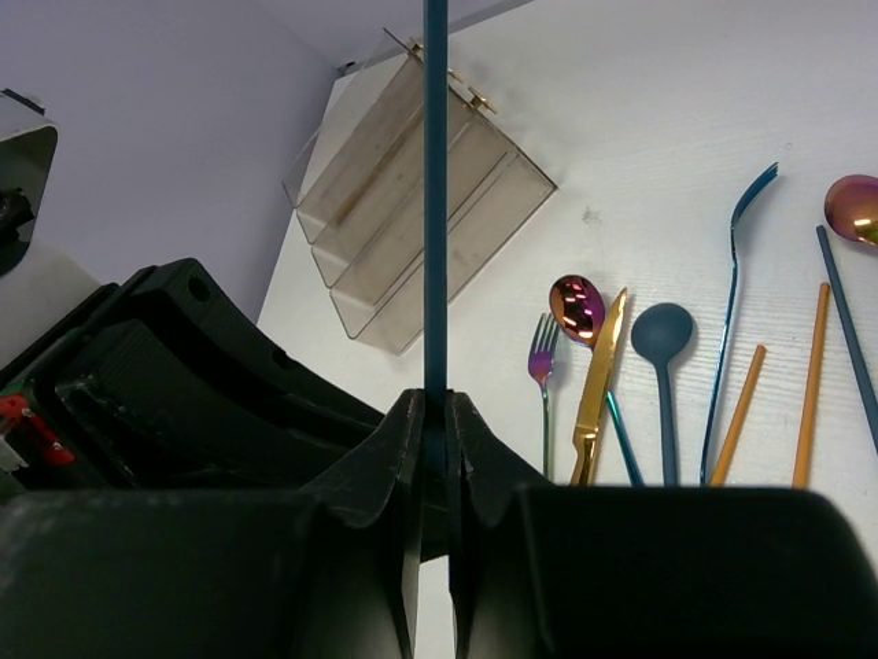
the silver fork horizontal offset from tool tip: 7.9cm to the right
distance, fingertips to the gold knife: 25.8cm
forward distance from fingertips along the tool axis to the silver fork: 16.9cm
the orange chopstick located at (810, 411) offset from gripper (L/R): 20.8cm to the right
